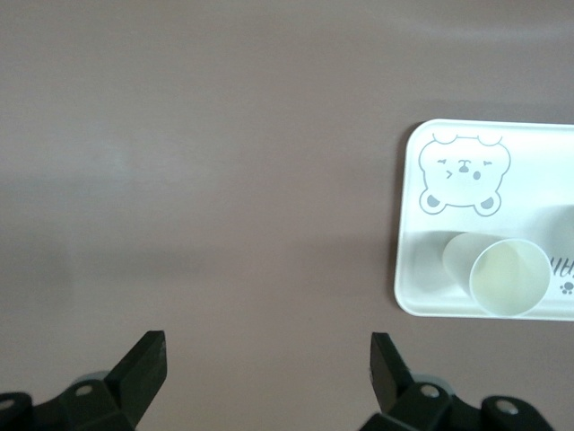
Prompt: What is the remaining forward travel for the fingers to reach the printed bear at (463, 168)? Reply in plain English.
Response: 231 mm along the approach axis.

Prompt: Find the offset of the tray at (511, 170) from the fingertip point, expressed in the gripper frame. Reply in plain English.
Response: About 258 mm right, 97 mm up and 231 mm forward.

Prompt: Relative to the gripper's current aim, how far over and up or down is the printed bear at (463, 168)? Reply in plain English.
Response: Move 203 mm right and 99 mm up to align with the printed bear at (463, 168).

Prompt: does the cup at (505, 273) fall within 710 mm of gripper tips
Response: Yes

